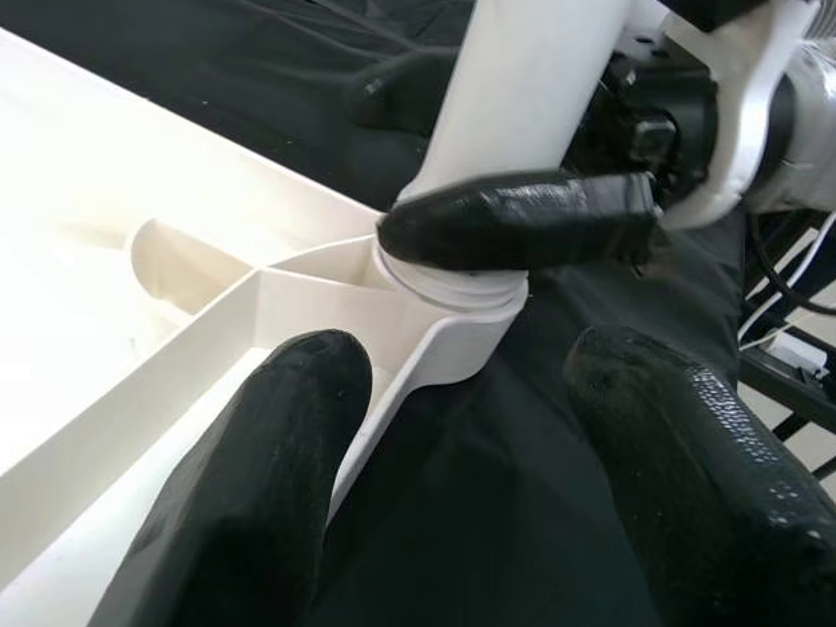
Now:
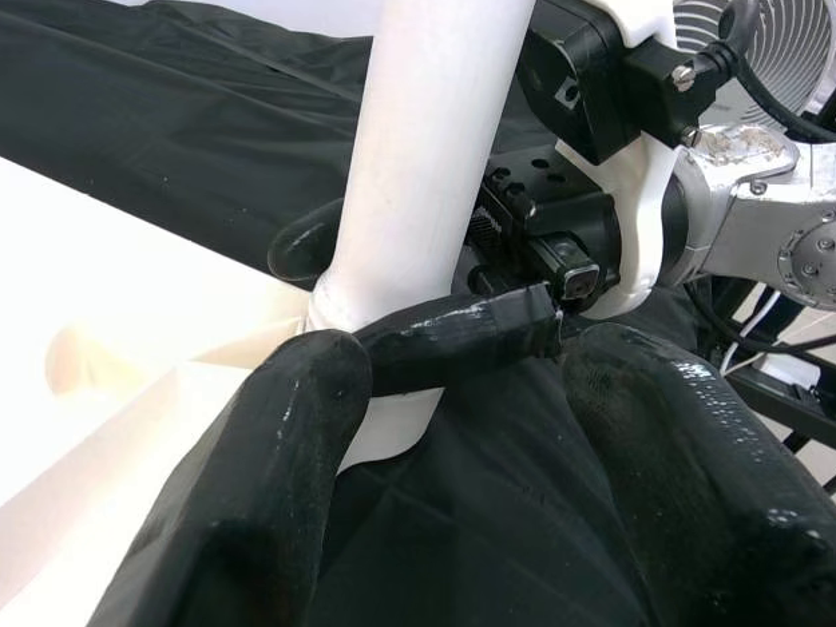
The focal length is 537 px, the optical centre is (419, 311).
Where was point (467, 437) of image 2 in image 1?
[523, 385]
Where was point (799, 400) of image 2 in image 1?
[803, 383]
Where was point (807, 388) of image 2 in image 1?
[812, 372]
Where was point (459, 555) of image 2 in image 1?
[521, 499]
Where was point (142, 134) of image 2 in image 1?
[181, 52]
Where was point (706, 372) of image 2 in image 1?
on the gripper
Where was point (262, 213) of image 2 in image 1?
[309, 144]
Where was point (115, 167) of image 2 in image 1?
[156, 84]
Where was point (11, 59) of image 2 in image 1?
out of view
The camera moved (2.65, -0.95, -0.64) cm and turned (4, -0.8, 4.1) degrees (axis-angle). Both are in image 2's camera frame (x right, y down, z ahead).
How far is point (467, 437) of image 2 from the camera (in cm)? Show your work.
Match in image 1: (523, 385)
Lens distortion: small
With the camera's turn undone = (523, 385) rotated by (-4, 0.8, -4.1) degrees = (539, 416)
Parallax in x = 539 − 467 = 72 px
Pixels from centre = 539 − 419 = 120 px
Depth = (focal length × move right − pixels from centre × move ahead) / parallax = (537 × 2.65 − 120 × (-0.64)) / 72 = (1423.05 − (-76.8)) / 72 = 1499.85 / 72 = 20.8 cm
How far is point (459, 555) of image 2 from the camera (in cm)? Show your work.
Match in image 1: (521, 499)
Lens distortion: small
With the camera's turn undone = (521, 499) rotated by (-4, 0.8, -4.1) degrees = (547, 534)
Parallax in x = 547 − 459 = 88 px
Pixels from centre = 547 − 419 = 128 px
Depth = (focal length × move right − pixels from centre × move ahead) / parallax = (537 × 2.65 − 128 × (-0.64)) / 88 = (1423.05 − (-81.92)) / 88 = 1504.97 / 88 = 17.1 cm
